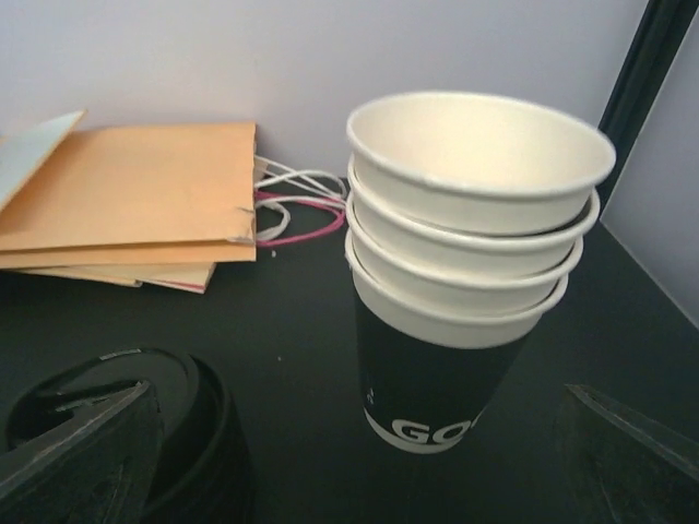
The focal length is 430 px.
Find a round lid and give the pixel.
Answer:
(164, 437)

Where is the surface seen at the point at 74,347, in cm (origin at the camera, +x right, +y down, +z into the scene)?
(-16.8, 5.2, 26.3)

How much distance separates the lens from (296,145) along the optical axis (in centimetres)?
48.3

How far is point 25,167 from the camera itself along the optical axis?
1.094ft

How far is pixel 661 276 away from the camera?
1.336 feet

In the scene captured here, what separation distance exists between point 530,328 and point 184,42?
1.394 ft

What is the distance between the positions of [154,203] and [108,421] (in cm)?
29.1

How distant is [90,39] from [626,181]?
57.8 centimetres

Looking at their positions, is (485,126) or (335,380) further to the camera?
(335,380)

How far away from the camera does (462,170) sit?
7.32 inches

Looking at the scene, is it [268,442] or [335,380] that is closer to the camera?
[268,442]

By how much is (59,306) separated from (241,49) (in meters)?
0.29

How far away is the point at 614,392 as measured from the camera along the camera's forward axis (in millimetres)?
250

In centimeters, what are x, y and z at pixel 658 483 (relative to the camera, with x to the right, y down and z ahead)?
(4.7, 3.3, 6.4)

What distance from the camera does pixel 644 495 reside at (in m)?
0.07

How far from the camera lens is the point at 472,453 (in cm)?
21.7

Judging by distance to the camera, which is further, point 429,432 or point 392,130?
point 429,432

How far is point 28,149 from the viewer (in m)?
0.37
